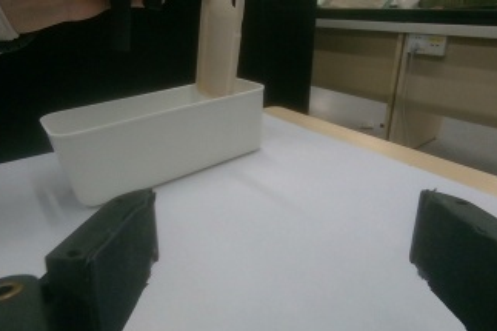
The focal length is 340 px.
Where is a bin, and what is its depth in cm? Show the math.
Position in the image: (159, 139)
Opposite edges: (59, 161), (260, 120)
Apparent size = sqrt((260 - 59)^2 + (161 - 120)^2) = 205 px
Physical size ≈ 25.9 cm
Depth = focal length * physical size / apparent size = 340 * 25.9 / 205 = 43.0 cm
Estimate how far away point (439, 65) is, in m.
1.565
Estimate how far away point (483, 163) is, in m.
1.850
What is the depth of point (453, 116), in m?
1.605
